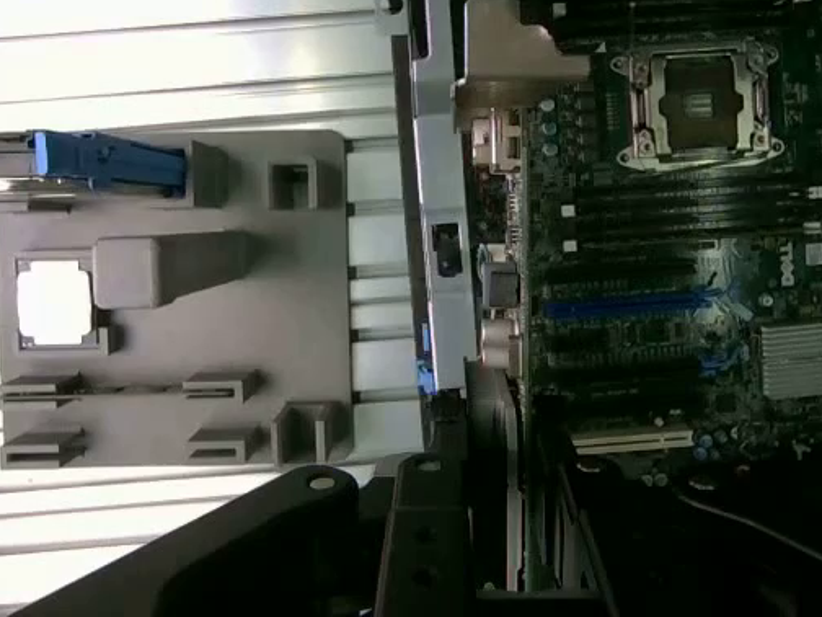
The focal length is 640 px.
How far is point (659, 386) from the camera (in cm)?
38.8
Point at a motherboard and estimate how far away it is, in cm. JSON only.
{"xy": [718, 213], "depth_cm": 38.5}
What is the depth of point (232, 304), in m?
0.399
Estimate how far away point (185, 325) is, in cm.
39.8
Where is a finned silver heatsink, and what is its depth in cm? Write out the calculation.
Location: (798, 363)
Opposite edges: (794, 324), (801, 397)
Size in pixels = √((801 - 794)² + (397 - 324)²) = 73 px
Physical size ≈ 4.4 cm
Distance from the camera = focal length · physical size / size in pixels = 640 · 4.4 / 73 = 38.6 cm
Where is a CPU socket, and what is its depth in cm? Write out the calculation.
Location: (697, 93)
Opposite edges: (631, 110), (766, 101)
Size in pixels = √((766 - 631)² + (110 - 101)²) = 135 px
Physical size ≈ 8.1 cm
Distance from the camera = focal length · physical size / size in pixels = 640 · 8.1 / 135 = 38.4 cm
